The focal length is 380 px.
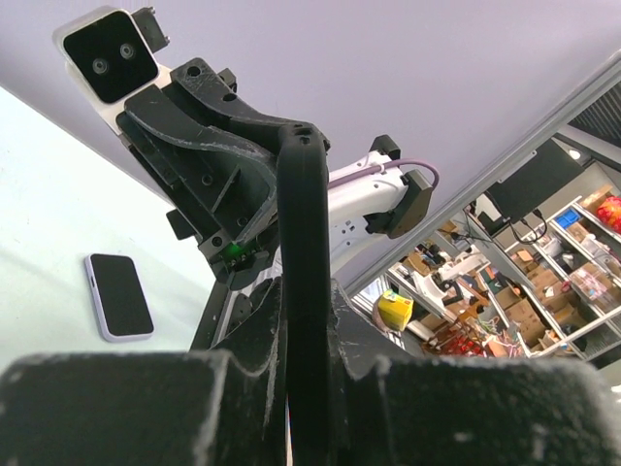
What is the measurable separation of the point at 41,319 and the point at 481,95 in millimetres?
876

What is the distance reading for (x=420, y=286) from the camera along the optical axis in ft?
5.29

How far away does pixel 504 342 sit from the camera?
12.959 ft

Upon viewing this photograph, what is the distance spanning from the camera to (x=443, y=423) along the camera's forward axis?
3.0 cm

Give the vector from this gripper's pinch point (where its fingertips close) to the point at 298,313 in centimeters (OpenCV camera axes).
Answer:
(-0.2, 0.3, -5.0)

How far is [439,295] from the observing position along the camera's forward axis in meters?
1.64

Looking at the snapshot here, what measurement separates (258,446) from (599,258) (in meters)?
4.99

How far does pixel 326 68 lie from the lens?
0.77 metres

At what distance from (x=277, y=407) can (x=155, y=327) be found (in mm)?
581

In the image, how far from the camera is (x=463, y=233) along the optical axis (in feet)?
3.74

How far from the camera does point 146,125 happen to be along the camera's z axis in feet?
0.66

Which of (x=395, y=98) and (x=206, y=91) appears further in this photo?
(x=395, y=98)

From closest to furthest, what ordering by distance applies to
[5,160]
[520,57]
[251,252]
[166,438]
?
[166,438]
[251,252]
[5,160]
[520,57]

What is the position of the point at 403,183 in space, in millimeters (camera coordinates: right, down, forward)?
(105, -61, 444)

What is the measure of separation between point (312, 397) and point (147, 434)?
0.08 meters

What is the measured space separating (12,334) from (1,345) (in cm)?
1.8

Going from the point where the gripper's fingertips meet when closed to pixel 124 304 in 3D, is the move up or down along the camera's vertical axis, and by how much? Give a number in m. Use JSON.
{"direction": "down", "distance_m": 0.086}

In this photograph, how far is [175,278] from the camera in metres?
0.69

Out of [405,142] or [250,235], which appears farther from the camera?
[405,142]

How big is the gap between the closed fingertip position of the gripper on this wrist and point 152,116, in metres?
0.13

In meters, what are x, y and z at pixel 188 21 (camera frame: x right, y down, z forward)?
(-0.238, -0.407, 0.714)

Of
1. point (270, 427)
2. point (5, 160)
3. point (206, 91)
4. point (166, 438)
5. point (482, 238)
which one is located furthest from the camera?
point (482, 238)

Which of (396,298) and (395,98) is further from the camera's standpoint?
(396,298)

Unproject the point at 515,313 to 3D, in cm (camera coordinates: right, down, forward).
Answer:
(228.9, 87.5, 426.9)

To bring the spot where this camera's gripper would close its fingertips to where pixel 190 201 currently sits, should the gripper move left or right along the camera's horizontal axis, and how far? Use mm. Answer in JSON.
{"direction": "left", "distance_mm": 72}

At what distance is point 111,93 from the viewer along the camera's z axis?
228 millimetres

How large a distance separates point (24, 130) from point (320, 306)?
0.81m
